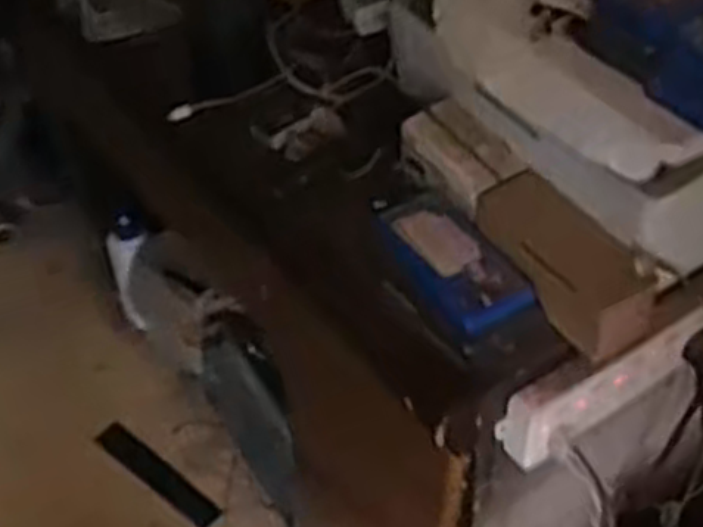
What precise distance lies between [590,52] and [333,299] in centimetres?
28.7

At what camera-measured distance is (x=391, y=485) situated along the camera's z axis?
1059 millimetres

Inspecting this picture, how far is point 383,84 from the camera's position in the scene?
104.0 centimetres

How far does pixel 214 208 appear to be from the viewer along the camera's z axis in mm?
1108

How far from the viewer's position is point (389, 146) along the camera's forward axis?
1.027 m

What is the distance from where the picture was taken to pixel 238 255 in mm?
1141

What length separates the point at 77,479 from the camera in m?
1.608

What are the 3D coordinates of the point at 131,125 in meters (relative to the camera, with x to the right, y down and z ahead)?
(-0.223, -0.139, 1.171)

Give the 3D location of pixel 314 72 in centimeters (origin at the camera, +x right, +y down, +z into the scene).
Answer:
(-3.3, -17.5, 105.8)

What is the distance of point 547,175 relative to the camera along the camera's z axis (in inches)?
35.06

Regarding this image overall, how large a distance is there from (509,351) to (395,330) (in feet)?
0.306

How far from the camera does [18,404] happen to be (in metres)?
1.694

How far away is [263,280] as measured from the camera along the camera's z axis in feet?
3.674

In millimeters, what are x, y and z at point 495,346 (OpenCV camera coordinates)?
(113, 65, 868)
